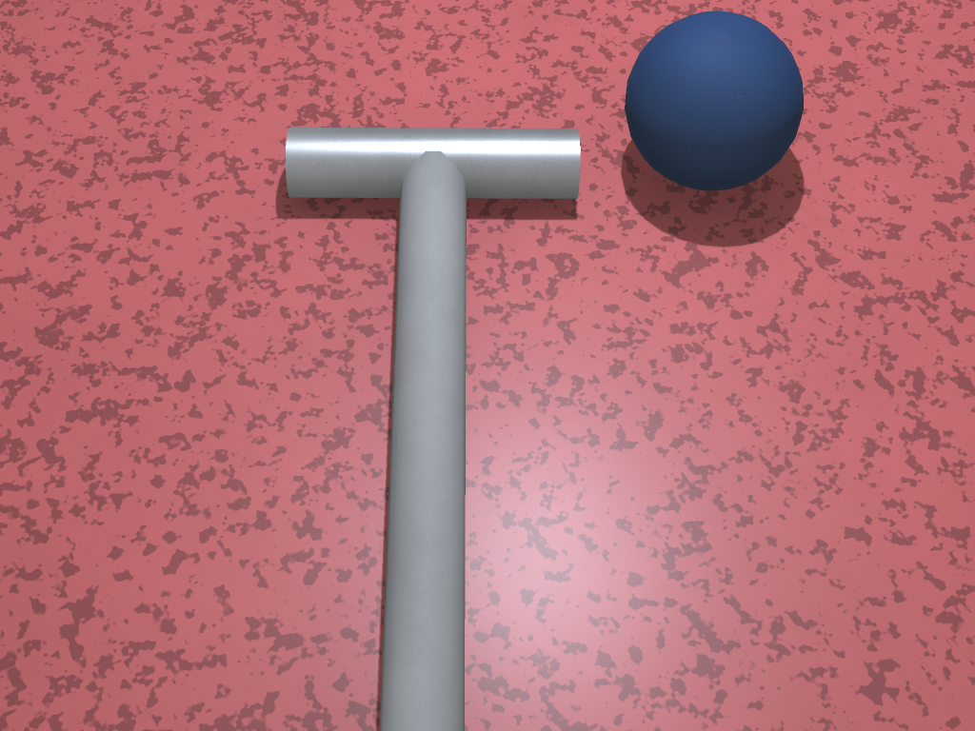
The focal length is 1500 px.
- is the camera less than 90 centimetres away from the hammer at (428,369)
(yes/no)
- Yes.
- Camera distance of the ball at (714,101)? A rough figure will do. Write numbers in words.
- Fifty-three centimetres.
- How far away does the spot at (421,505) sit from the point where this was shot? A rough figure will do. Write numbers in words.
- Forty-seven centimetres.
- Estimate the distance from the camera to the spot at (59,721). A rough figure will do. Write numbers in words.
- Forty-six centimetres.
- What depth does the camera see the spot at (713,156) at? A rough figure will do. Write numbers in words.
- Fifty-four centimetres.
- Where along the depth axis is the spot at (230,142), counting from the camera? A rough figure will do. Write numbers in words.
- Sixty centimetres.
- Checking: how far is the spot at (79,46) from my camera right now? A rough figure will do. Write numbers in words.
- Sixty-three centimetres.
